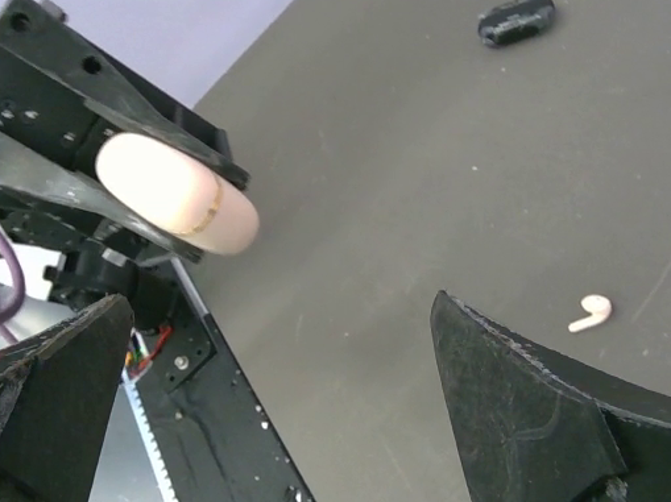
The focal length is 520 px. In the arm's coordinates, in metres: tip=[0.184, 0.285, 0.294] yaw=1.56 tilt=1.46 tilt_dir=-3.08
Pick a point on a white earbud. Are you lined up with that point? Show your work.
White earbud: at (597, 306)
Spot straight below the gripper: (492, 453)
Error right in the image: about 0.090 m
Error up in the image: about 0.085 m
Image right, in the arm's axes = (cos(yaw), sin(yaw)) = (cos(1.56), sin(1.56)) = (0.011, 1.000)
Image up, in the arm's axes = (-sin(yaw), cos(yaw)) = (-1.000, 0.011)
Move = error right * image right + error up * image up = 0.090 * (0.011, 1.000) + 0.085 * (-1.000, 0.011) = (-0.084, 0.091) m
New position = tip + move = (0.184, 0.285) + (-0.084, 0.091) = (0.100, 0.376) m
Length of the move = sqrt((-0.084)^2 + 0.091^2) = 0.124 m
Lined up (within 0.02 m)? 0.124 >= 0.02, so no
